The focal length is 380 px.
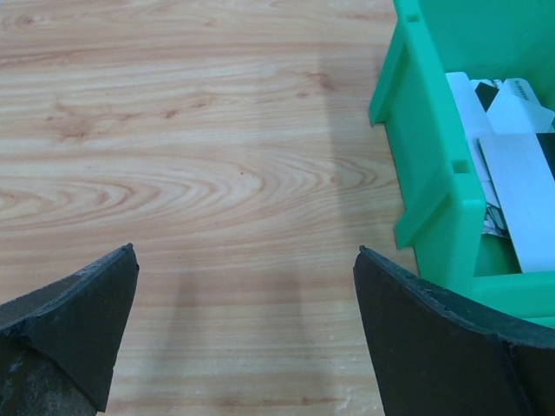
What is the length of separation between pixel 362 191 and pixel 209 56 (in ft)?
0.54

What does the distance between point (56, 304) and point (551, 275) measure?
187 mm

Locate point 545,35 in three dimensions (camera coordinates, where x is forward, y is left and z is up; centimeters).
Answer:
(23.5, -16.0, 10.4)

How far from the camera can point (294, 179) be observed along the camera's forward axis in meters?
0.24

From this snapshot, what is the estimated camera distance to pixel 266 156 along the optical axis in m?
0.25

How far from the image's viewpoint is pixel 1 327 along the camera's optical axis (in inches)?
2.65

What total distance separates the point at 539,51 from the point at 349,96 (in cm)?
11.7

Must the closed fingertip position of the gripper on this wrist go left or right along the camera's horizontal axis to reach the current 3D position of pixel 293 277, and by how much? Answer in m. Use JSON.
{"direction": "right", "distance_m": 0.021}

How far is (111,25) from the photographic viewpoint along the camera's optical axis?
0.32m

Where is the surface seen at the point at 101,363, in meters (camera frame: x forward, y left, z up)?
(0.108, 0.053, -0.047)

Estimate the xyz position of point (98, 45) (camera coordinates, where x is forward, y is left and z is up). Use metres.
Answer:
(0.305, 0.151, 0.137)

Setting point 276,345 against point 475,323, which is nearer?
point 475,323

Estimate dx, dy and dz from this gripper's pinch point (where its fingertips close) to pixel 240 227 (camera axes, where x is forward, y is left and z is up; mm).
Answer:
(78, 10, 7)

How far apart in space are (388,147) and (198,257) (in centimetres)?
14.3

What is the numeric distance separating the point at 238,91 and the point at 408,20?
0.13 m

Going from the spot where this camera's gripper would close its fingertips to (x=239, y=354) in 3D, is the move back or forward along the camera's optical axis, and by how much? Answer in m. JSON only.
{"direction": "forward", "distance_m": 0.044}

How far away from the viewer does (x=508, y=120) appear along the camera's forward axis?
9.47 inches

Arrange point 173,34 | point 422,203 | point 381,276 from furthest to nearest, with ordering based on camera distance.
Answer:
point 173,34, point 422,203, point 381,276

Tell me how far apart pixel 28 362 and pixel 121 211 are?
0.562 ft

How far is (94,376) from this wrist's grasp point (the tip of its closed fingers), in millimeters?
68

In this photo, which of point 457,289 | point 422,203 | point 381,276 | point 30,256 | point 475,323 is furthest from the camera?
point 30,256

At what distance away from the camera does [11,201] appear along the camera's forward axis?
0.772 feet

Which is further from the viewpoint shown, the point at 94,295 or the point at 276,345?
the point at 276,345

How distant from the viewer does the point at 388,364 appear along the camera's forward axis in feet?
0.38

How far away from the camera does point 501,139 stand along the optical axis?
0.757 feet

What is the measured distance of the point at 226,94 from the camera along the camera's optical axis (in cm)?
27.7

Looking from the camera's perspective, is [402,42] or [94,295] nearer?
[94,295]
